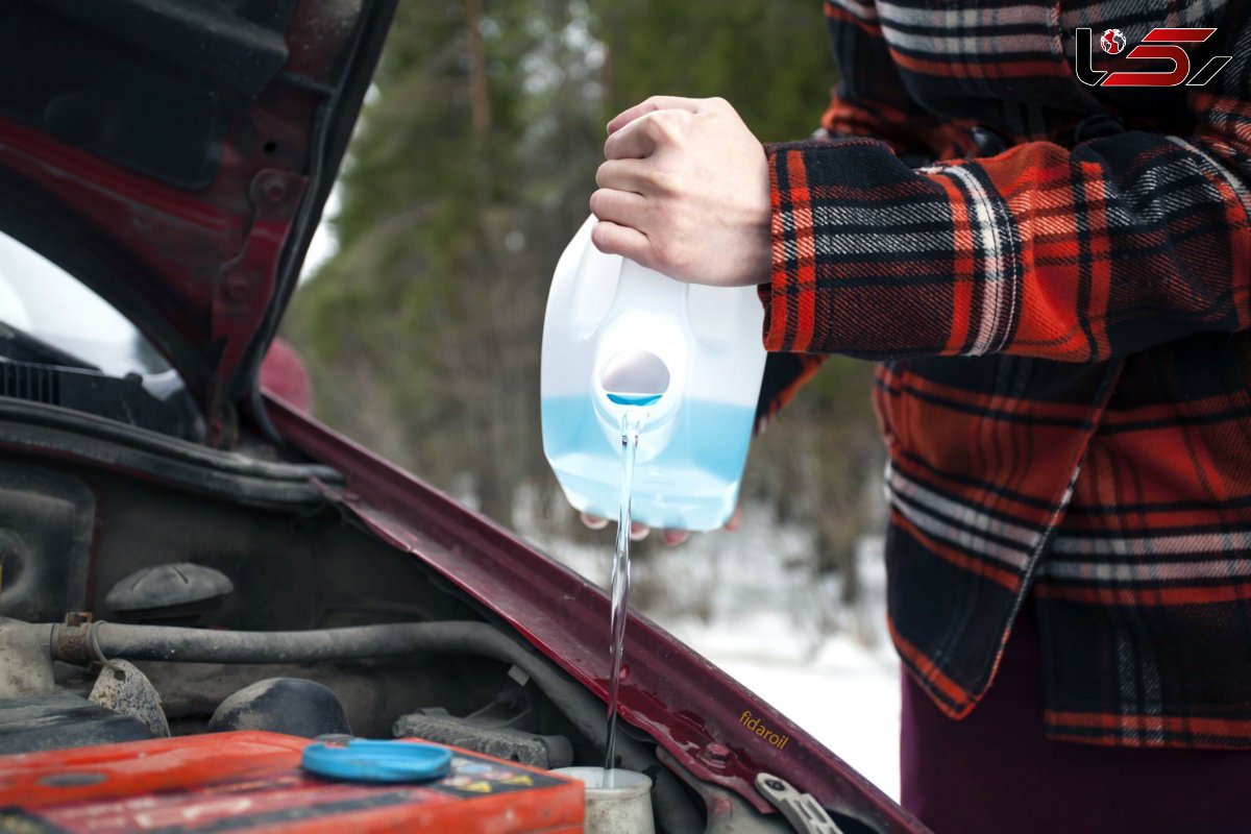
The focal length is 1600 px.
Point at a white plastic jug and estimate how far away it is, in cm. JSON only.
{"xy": [653, 383], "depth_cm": 117.2}
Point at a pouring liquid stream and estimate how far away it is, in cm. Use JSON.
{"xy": [621, 569], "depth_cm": 108.1}
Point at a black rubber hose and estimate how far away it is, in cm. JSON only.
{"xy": [294, 641], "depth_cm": 121.2}
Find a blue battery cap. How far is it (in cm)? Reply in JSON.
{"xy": [376, 760], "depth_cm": 87.5}
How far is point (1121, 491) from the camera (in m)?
1.122
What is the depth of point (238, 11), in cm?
117.4
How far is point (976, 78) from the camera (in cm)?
114.9
